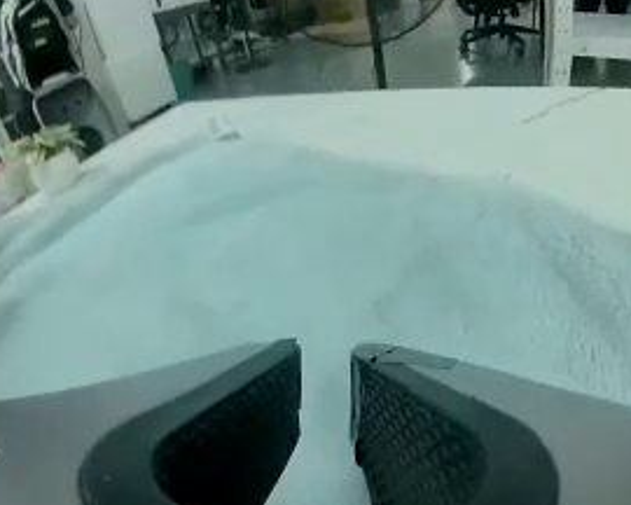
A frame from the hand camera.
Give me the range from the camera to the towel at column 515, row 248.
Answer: Looks like 0.173 metres.
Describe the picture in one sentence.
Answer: Two dark gripper fingers with textured inner pads point at a pale bluish cloth spread on a white table, with a potted plant at the left and an office chair and other workspace items in the background.
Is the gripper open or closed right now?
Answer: Open, with a gap between fingers
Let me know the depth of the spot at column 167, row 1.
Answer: I'd say 2.648 metres.
